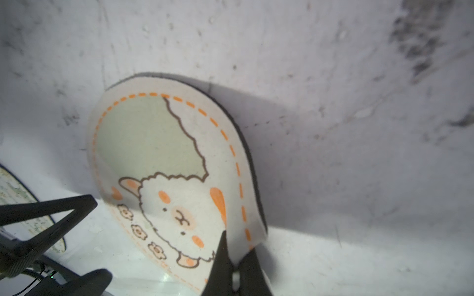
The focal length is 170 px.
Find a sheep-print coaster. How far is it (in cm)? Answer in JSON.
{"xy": [170, 160], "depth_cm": 10.8}
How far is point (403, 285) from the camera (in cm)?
8.1
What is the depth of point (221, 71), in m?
0.07
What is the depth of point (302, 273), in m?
0.10
